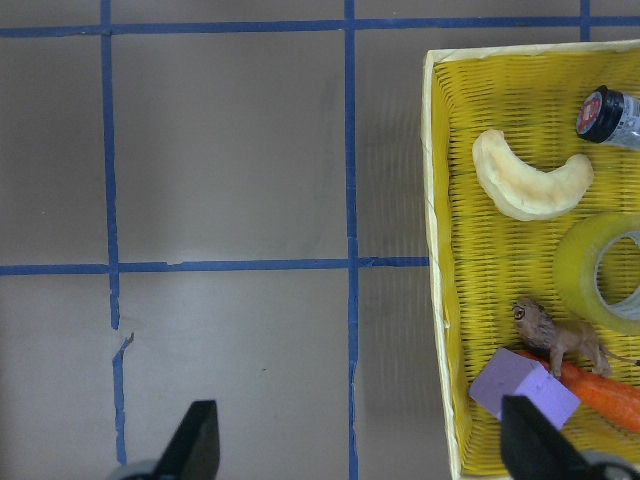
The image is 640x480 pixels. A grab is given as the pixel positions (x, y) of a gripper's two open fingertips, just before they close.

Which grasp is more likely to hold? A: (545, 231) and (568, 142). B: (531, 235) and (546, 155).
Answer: B

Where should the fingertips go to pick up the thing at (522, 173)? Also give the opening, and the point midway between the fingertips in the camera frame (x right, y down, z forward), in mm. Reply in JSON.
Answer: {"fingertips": [[511, 230], [531, 158]], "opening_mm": 71, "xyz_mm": [190, -45, 441]}

